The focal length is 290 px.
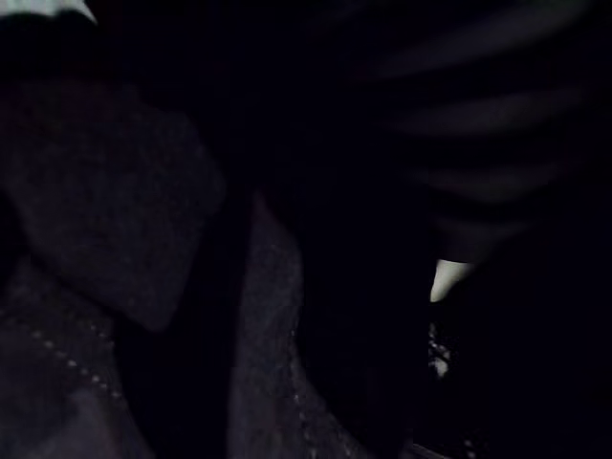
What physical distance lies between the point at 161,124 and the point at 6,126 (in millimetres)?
24

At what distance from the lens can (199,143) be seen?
6.3 centimetres

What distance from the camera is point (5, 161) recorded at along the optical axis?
4.3 centimetres

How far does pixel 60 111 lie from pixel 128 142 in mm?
11

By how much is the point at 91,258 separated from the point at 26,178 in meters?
0.015

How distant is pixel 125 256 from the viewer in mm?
50

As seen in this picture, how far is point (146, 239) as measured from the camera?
0.053m

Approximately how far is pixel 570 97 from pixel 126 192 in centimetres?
15.1

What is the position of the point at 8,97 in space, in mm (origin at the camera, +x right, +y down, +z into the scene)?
(-58, -27, 54)

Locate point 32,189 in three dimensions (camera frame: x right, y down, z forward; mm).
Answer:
(-43, -7, 44)

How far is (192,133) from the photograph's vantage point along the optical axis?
2.47 inches

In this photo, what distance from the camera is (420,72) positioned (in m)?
0.115

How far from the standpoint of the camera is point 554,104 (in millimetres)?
112

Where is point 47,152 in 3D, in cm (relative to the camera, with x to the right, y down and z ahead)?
(-4.3, -1.4, 4.6)

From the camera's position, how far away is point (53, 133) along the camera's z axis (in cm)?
4.8

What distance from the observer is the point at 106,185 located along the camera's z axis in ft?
0.166

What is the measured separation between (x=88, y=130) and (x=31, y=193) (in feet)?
0.049
